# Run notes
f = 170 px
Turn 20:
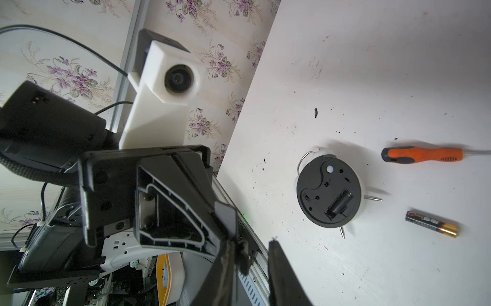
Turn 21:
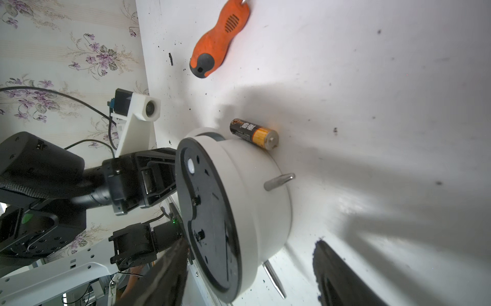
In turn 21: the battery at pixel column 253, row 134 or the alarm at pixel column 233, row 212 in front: the alarm
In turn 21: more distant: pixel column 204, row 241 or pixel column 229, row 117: pixel column 229, row 117
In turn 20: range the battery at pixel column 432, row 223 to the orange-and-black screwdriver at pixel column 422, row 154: 3.4 inches
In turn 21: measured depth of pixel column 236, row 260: 3.9 inches
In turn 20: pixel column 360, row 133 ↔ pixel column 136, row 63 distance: 14.3 inches
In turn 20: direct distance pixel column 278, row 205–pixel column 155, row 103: 15.5 inches
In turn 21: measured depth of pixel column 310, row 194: 4.4 inches
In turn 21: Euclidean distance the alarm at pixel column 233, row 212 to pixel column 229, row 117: 4.2 inches
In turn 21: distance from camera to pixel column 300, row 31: 3.9 inches
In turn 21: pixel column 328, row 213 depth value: 4.1 inches
